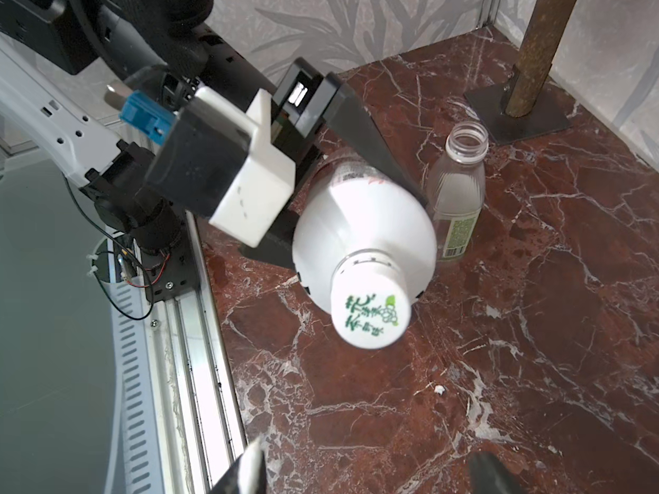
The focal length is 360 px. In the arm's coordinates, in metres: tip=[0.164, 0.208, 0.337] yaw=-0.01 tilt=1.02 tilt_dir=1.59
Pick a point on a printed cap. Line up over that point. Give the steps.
Printed cap: at (369, 313)
Where the gripper would land: (376, 492)
Gap right in the image ~ 0.001 m
Gap up in the image ~ 0.047 m
Image right, in the arm's axes = (cos(yaw), sin(yaw)) = (cos(-0.01), sin(-0.01)) = (1.000, -0.010)
Image up, in the arm's axes = (-sin(yaw), cos(yaw)) = (0.010, 1.000)
Move = gap right * image right + gap up * image up = 0.001 * (1.000, -0.010) + 0.047 * (0.010, 1.000) = (0.001, 0.047) m
New position = tip + move = (0.164, 0.208) + (0.001, 0.047) = (0.165, 0.255) m
Length of the move = sqrt(0.001**2 + 0.047**2) = 0.047 m
Lined up to begin with (within 0.02 m)? 0.047 >= 0.02, so no
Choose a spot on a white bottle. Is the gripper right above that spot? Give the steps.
White bottle: at (362, 224)
Where the gripper would land: (376, 492)
Gap right in the image ~ -0.003 m
Gap up in the image ~ 0.091 m
Image right, in the arm's axes = (cos(yaw), sin(yaw)) = (cos(-0.01), sin(-0.01)) = (1.000, -0.010)
Image up, in the arm's axes = (-sin(yaw), cos(yaw)) = (0.010, 1.000)
Move = gap right * image right + gap up * image up = -0.003 * (1.000, -0.010) + 0.091 * (0.010, 1.000) = (-0.002, 0.091) m
New position = tip + move = (0.164, 0.208) + (-0.002, 0.091) = (0.162, 0.299) m
Length of the move = sqrt((-0.002)**2 + 0.091**2) = 0.091 m
Lined up (within 0.02 m)? 0.091 >= 0.02, so no
